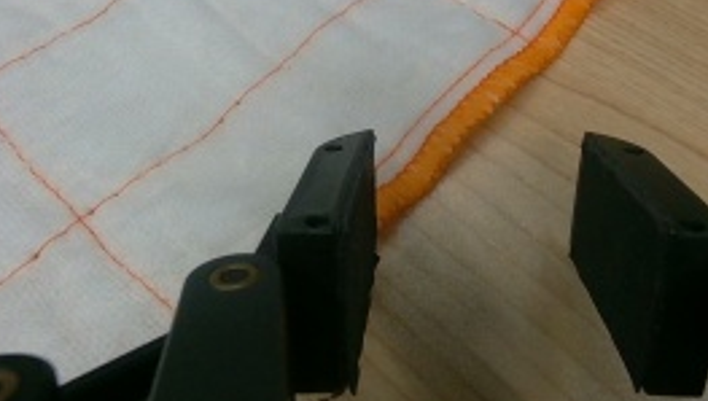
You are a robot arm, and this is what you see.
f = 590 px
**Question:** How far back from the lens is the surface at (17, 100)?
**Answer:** ~14.1 centimetres

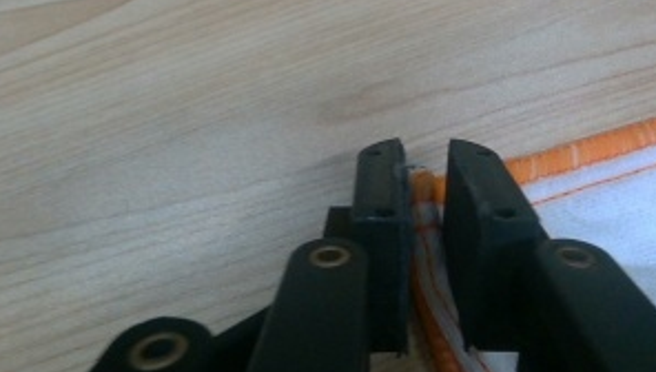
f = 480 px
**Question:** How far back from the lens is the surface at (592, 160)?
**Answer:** ~11.4 centimetres

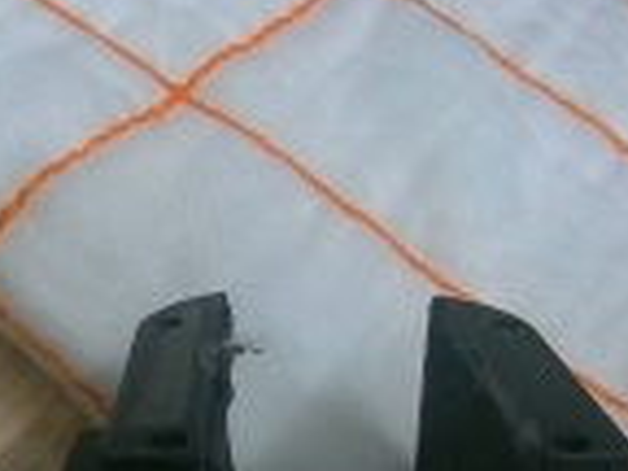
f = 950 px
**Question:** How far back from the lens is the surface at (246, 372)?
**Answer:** ~12.1 centimetres

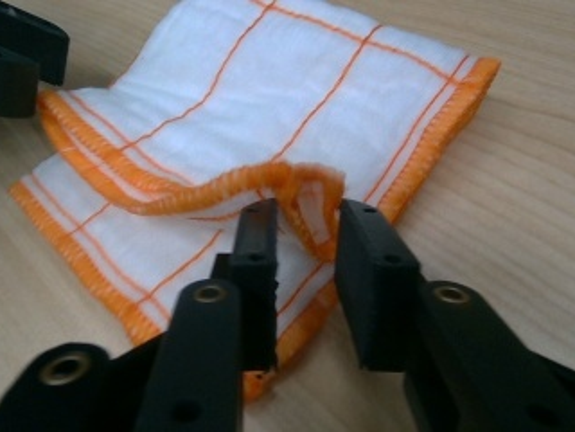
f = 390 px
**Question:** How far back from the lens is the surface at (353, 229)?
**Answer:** ~8.9 centimetres

